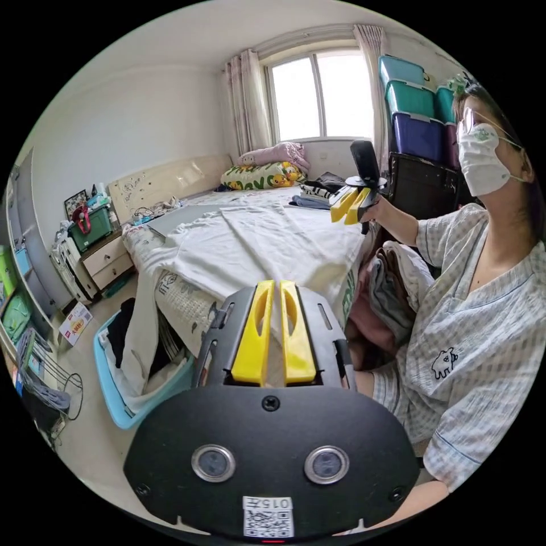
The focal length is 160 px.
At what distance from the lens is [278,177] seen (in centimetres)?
222.9

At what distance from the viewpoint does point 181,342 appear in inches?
27.51

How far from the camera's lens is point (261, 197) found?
162.3cm

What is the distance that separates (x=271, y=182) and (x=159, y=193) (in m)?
2.32

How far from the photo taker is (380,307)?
28.18 inches

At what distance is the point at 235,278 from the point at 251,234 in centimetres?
30.8

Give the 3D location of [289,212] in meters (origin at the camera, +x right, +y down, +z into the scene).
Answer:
(0.092, -0.408, 0.945)

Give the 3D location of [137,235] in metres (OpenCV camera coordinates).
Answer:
(-1.537, -0.482, 1.367)

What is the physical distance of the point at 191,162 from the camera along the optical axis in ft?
9.24

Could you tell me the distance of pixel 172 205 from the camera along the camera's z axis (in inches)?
88.32

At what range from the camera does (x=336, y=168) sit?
2.44m

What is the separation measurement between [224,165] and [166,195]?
175.4 centimetres

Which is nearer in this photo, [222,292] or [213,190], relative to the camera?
[222,292]

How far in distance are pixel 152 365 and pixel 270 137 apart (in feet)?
13.98

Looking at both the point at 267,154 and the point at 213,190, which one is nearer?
the point at 267,154

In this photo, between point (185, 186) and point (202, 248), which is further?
point (185, 186)

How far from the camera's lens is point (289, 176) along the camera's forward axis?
232.1 centimetres
